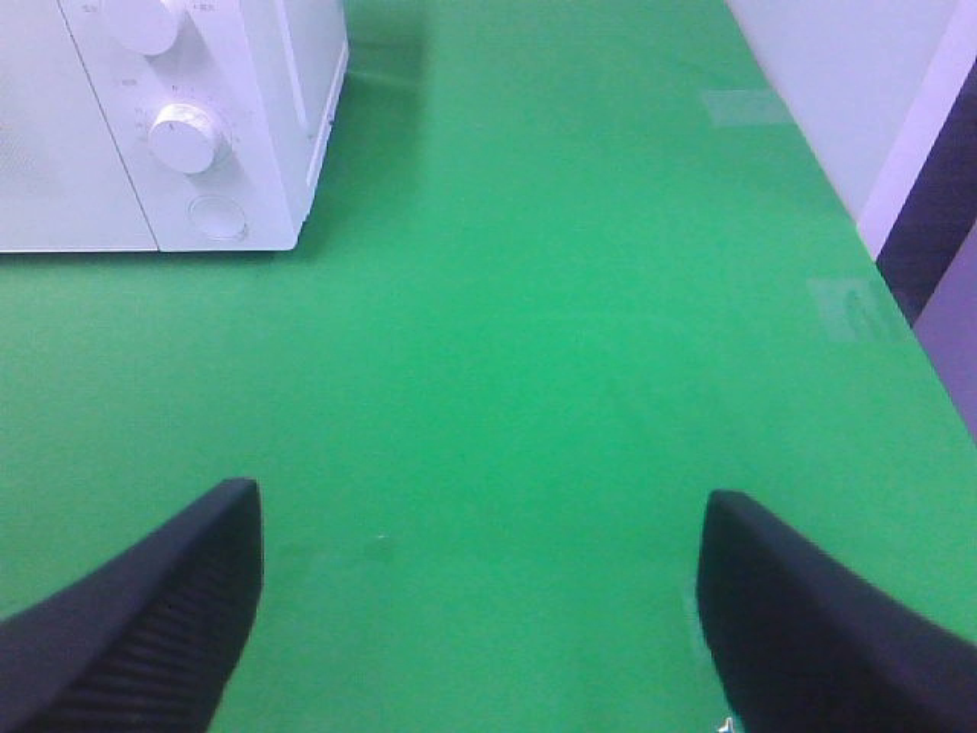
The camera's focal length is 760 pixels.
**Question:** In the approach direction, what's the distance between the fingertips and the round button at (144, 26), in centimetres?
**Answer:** 31.8 centimetres

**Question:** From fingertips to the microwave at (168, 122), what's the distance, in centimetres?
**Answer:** 38.1 centimetres

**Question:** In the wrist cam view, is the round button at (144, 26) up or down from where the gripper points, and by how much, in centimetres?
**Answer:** up by 8.0 centimetres

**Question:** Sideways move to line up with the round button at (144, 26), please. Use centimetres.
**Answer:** left by 16.6 centimetres

